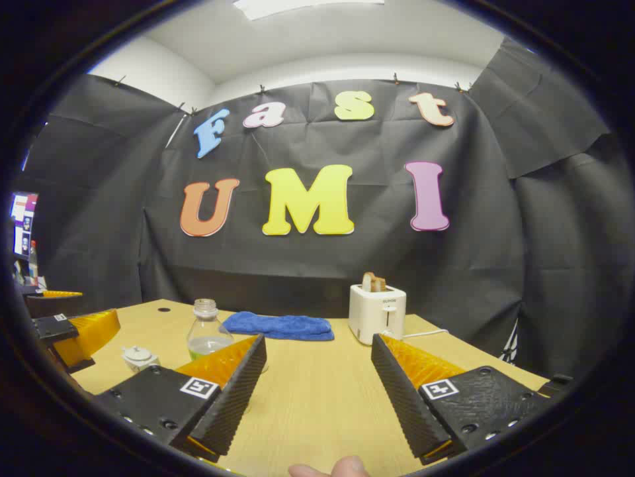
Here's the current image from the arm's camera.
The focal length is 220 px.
Q: quick q: pixel (246, 89) farther from cam than pixel (260, 305)?
[1] No [2] Yes
A: 2
Q: Under 70 in from the camera, pixel (309, 166)?
[1] No [2] Yes
A: 2
Q: Estimate depth: pixel (204, 345).
[1] 2.3 in [2] 4.1 in [3] 7.4 in [4] 1.3 in
A: 3
Q: How far is it from pixel (260, 305) over to pixel (403, 381)?
[1] 11.6 in [2] 7.1 in [3] 19.1 in [4] 31.3 in
A: 4
